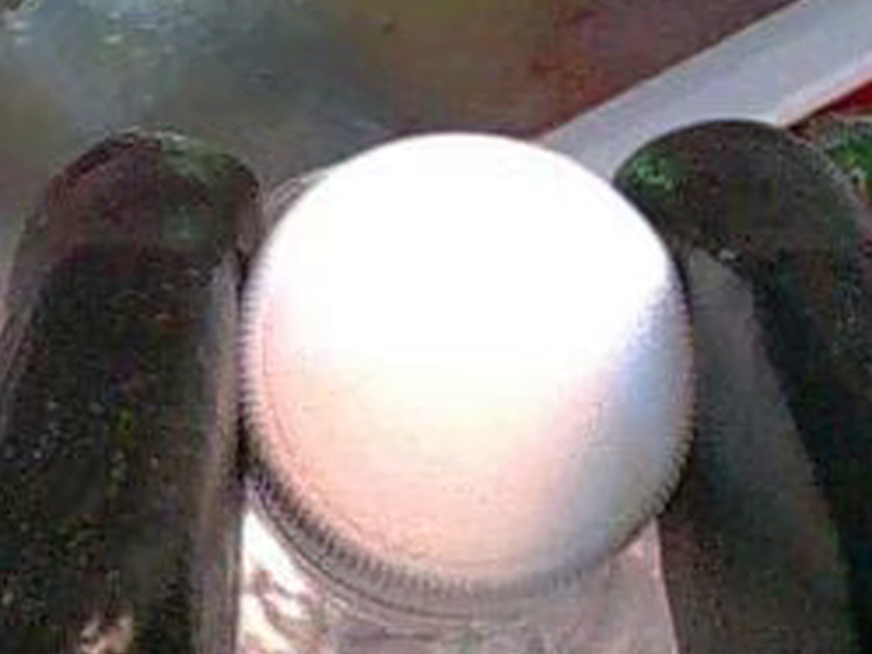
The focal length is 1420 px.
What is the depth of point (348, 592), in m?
0.09
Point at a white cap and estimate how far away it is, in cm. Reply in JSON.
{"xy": [464, 316], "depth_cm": 8.3}
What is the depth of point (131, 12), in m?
0.53
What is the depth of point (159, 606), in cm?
5.9
